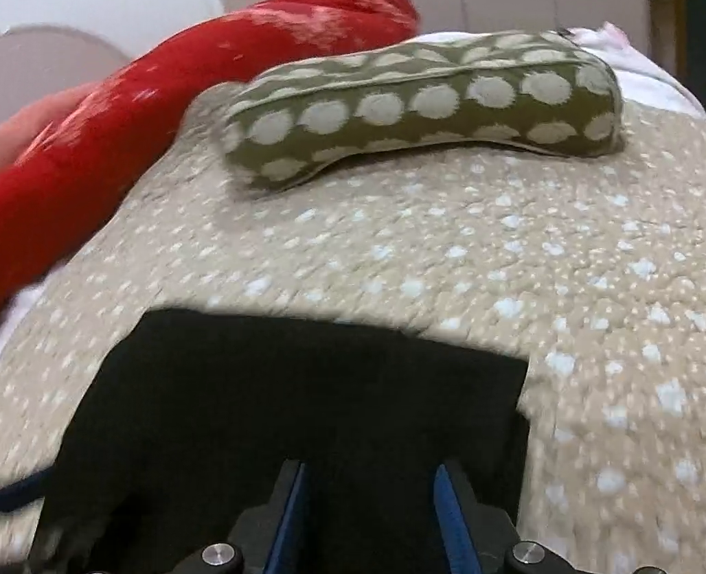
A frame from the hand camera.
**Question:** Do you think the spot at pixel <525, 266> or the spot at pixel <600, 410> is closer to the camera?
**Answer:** spot at pixel <600, 410>

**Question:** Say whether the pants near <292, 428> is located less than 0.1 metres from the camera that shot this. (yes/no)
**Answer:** No.

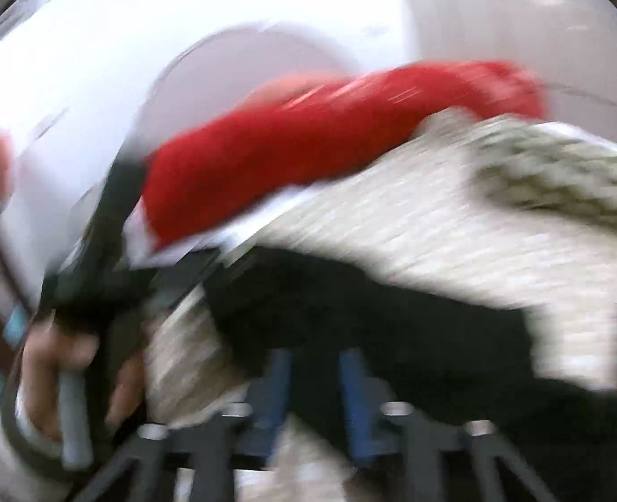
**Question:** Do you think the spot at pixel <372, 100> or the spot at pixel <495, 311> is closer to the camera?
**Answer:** spot at pixel <495, 311>

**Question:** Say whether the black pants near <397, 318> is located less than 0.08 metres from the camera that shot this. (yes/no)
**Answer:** No.

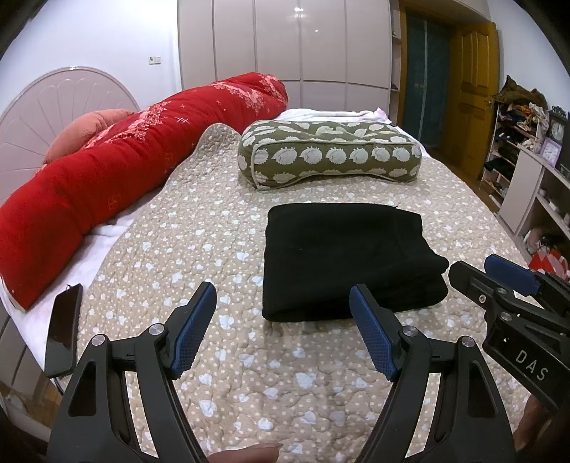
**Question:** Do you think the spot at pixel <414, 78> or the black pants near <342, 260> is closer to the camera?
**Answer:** black pants near <342, 260>

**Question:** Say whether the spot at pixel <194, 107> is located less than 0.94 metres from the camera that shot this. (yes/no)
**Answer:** Yes.

